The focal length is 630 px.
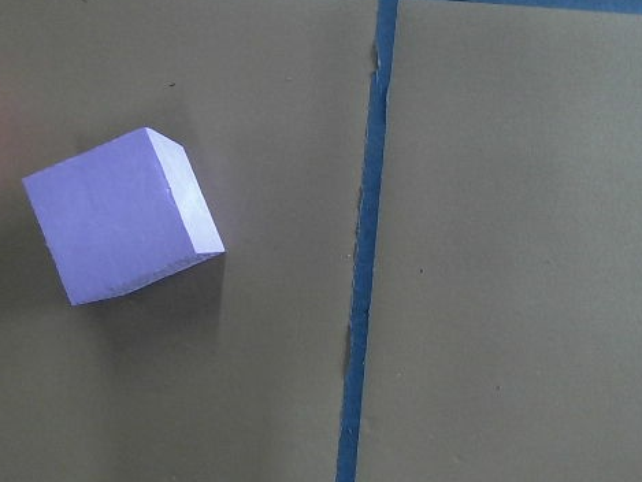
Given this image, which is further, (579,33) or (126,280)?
(579,33)

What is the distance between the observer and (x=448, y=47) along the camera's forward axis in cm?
32.9

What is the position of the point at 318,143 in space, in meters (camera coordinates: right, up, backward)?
(-0.001, 0.051, -0.332)

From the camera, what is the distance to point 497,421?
328 millimetres

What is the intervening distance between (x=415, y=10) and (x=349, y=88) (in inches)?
2.08

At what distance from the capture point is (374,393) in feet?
1.09

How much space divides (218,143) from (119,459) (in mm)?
176

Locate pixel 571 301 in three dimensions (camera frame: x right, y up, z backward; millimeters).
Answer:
(130, -32, -326)

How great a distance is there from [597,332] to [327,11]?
21.8 cm

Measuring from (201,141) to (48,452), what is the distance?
0.18m

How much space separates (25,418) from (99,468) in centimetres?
4.8

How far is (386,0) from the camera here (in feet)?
1.08

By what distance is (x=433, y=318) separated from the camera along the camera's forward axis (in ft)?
1.08

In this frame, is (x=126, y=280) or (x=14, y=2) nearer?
(x=126, y=280)

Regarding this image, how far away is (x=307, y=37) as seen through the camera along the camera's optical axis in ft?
1.09

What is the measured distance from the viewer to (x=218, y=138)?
0.34 metres

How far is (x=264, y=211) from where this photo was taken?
0.33 m

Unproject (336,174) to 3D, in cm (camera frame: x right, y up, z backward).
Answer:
(0.8, 3.5, -33.2)

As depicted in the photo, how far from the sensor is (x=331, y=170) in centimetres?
33.2

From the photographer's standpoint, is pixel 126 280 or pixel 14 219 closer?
pixel 126 280

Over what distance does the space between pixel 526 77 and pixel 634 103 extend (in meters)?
0.06
